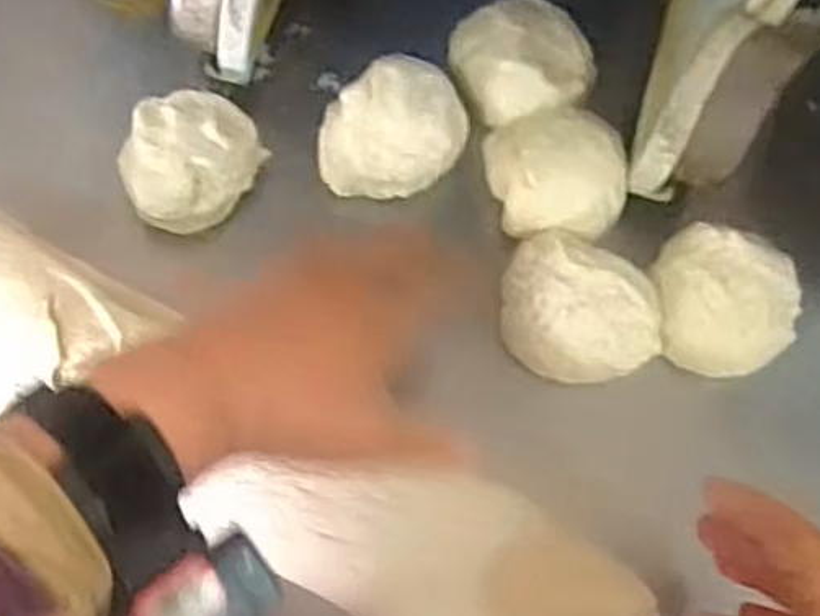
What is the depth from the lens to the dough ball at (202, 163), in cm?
53.6
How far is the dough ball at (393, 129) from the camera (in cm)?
53.5
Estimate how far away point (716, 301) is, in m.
0.487
